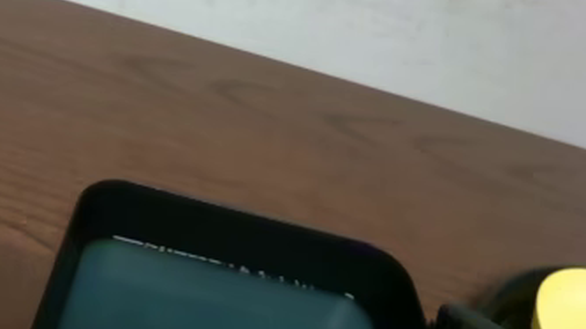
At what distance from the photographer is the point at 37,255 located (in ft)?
0.941

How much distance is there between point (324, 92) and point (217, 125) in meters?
0.157

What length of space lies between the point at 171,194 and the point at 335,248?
98mm

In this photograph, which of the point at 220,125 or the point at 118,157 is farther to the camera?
the point at 220,125

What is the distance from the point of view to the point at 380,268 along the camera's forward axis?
337 mm

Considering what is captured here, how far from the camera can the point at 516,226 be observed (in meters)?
0.507

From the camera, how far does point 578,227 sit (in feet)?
1.791

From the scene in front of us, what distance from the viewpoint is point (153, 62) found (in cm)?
49.9

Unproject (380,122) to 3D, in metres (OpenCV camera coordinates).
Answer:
(0.082, -0.042, 0.572)

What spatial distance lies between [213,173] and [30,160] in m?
0.126

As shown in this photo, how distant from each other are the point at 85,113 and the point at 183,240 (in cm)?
14.3

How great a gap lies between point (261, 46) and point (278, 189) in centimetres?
23.5

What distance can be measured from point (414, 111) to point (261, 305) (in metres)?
0.359

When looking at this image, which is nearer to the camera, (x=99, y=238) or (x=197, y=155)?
(x=99, y=238)

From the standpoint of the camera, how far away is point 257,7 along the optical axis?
0.580 metres

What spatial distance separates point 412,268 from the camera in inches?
16.02

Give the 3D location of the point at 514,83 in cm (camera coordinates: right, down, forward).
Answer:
(24.5, -9.2, 68.5)

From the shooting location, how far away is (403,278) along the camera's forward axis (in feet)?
1.083

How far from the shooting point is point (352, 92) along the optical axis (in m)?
0.602

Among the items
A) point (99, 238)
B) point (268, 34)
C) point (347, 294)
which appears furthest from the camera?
point (268, 34)

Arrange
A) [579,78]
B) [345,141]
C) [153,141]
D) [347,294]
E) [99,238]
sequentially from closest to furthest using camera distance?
[99,238] → [347,294] → [153,141] → [345,141] → [579,78]

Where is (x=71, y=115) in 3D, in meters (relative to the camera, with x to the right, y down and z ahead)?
(-0.159, -0.035, 0.391)

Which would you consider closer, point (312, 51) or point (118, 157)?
point (118, 157)
